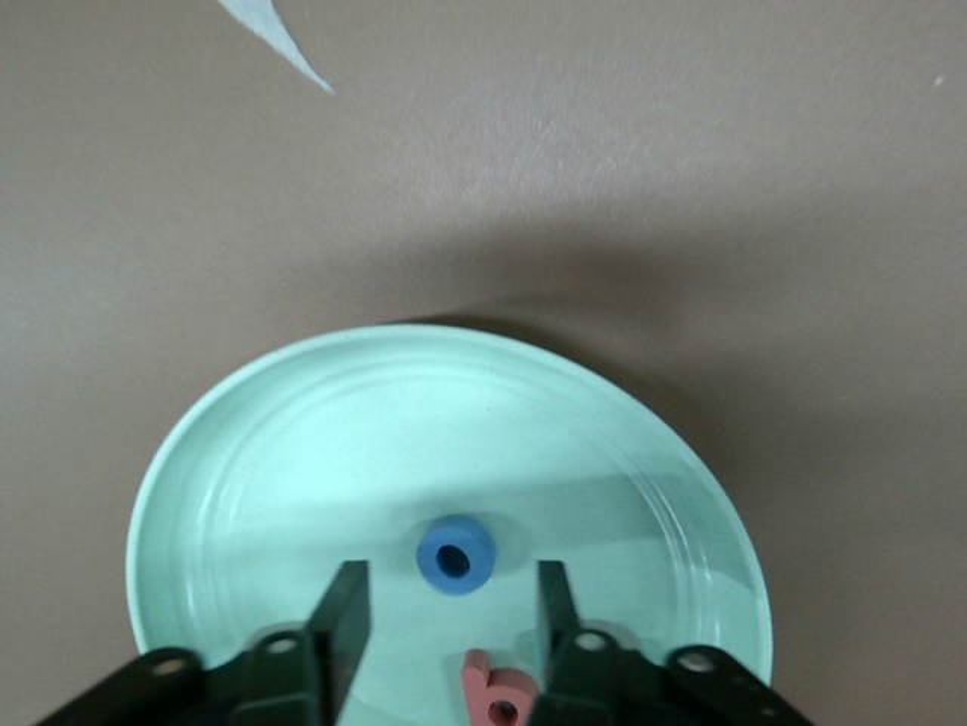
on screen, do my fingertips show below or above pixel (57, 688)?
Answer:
above
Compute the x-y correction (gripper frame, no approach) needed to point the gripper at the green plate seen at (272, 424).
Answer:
5.5 cm left, 4.4 cm up
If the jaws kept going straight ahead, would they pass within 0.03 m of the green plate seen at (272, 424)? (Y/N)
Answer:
N
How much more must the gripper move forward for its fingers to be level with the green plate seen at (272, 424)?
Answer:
roughly 1.7 cm
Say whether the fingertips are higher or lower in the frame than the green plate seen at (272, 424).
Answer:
lower
